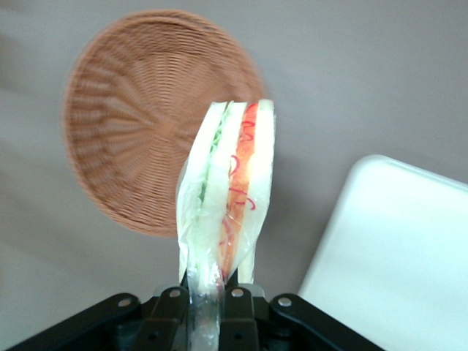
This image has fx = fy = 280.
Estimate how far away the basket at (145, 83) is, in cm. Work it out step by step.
True size ≈ 28.5 cm
Opposite edges: (93, 200), (207, 21)
Size in pixels = sqrt((207 - 93)^2 + (200 - 21)^2) = 212 px
Depth = focal length * true size / size in pixels = 280 * 28.5 / 212 = 37.6 cm
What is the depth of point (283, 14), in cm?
37.4
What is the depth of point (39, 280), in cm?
50.7
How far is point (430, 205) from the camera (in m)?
0.368
